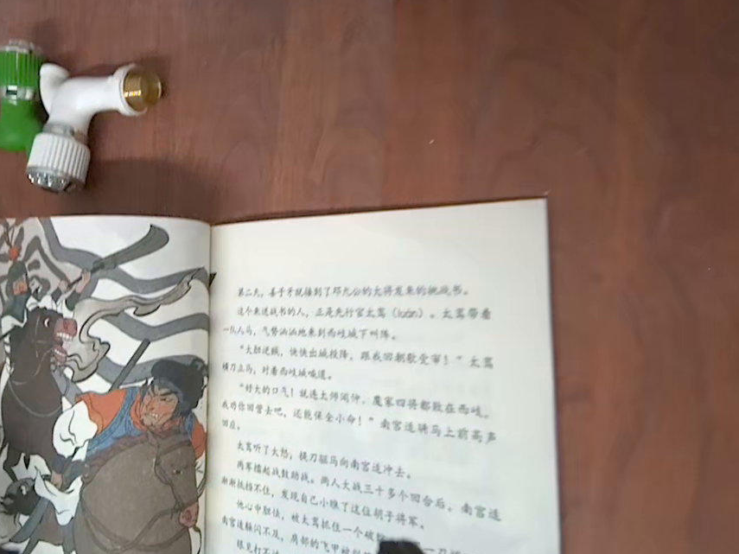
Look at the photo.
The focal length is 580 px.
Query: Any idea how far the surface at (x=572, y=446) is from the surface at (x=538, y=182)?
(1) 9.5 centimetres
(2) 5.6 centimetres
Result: (1)
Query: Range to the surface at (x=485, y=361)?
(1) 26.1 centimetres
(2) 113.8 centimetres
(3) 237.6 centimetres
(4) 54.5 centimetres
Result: (1)
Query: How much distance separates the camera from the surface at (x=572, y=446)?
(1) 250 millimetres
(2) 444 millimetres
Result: (1)
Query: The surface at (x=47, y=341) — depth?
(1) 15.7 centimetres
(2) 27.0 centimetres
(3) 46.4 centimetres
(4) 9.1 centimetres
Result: (2)
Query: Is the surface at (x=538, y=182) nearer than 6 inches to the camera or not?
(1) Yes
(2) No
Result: (2)
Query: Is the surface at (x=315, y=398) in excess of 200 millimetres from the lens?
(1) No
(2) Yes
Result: (2)
